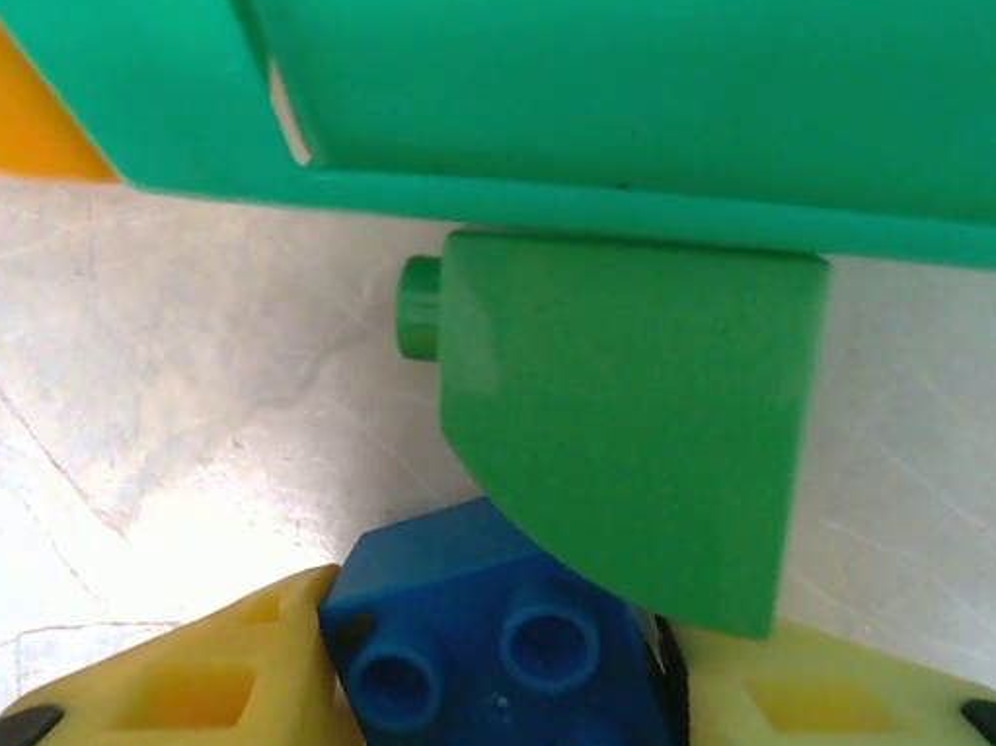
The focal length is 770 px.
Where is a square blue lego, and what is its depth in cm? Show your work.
Location: (503, 682)
Edges: (359, 720), (642, 625)
Size in the image = √((642 - 359)² + (720 - 625)²) = 299 px
Physical size ≈ 3.0 cm
Depth = focal length · physical size / size in the image = 770 · 3.0 / 299 = 7.7 cm
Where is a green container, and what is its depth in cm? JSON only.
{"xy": [804, 59], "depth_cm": 4.2}
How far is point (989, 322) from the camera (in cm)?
8.3
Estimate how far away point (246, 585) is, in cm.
10.5
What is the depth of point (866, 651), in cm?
7.1
